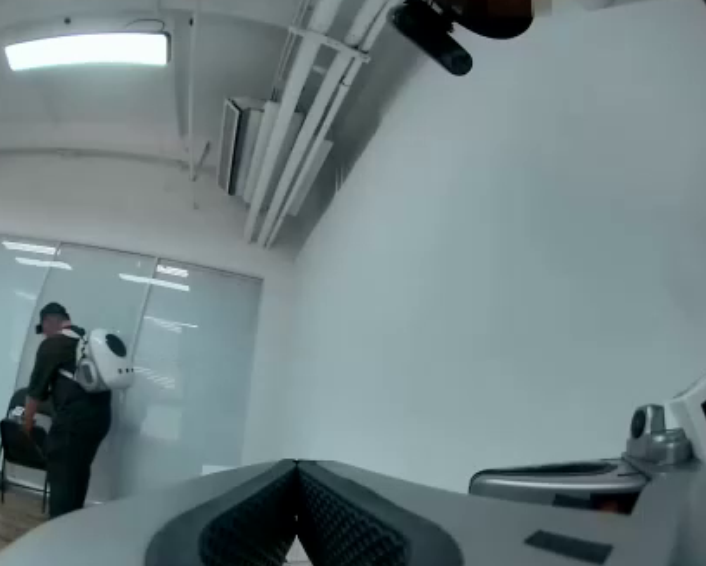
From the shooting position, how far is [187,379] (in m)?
1.814

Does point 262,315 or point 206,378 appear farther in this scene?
point 262,315

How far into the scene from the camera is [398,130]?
52.01 inches

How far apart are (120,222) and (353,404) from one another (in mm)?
2743

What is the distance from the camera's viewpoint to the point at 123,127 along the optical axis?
1.874 m

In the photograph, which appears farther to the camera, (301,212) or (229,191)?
(301,212)

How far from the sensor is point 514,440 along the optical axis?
19.61 inches

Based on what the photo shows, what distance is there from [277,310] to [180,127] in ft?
6.694

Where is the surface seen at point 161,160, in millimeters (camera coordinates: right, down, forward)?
(-2017, -1478, 2373)

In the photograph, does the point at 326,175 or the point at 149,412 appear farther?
the point at 326,175

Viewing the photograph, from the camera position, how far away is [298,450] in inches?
58.45

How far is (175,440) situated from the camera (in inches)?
61.48

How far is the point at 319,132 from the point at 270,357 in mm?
1852

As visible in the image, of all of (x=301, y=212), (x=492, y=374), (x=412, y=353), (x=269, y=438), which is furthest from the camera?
(x=301, y=212)

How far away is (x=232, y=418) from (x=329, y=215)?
1.875 m

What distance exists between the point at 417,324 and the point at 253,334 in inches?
70.57

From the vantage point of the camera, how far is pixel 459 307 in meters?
0.773

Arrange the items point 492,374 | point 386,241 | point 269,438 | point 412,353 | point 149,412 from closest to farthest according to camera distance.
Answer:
1. point 492,374
2. point 412,353
3. point 386,241
4. point 149,412
5. point 269,438

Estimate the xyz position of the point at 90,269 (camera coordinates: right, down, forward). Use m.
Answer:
(-2.363, -0.248, 1.699)

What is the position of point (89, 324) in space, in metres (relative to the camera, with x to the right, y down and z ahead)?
(-2.238, 0.261, 1.532)

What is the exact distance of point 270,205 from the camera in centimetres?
230.6

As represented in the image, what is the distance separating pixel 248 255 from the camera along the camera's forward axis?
2.537m

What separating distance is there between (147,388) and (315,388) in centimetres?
147.0
